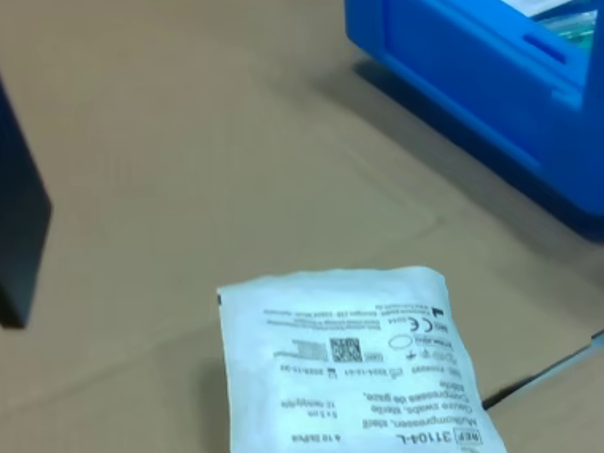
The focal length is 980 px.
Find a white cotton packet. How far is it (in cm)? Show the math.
Location: (363, 434)
Edge pixels: (230, 412), (478, 399)
Size in the image = √((478 − 230)² + (412 − 399)²) = 248 px
Real size ≈ 6.7 cm
Distance from the camera = focal length × real size / size in the image = 980 × 6.7 / 248 = 26.5 cm
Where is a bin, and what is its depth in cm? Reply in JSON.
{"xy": [574, 113], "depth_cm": 33.2}
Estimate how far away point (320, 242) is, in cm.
34.8
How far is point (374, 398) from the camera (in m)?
0.258
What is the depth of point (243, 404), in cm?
25.1
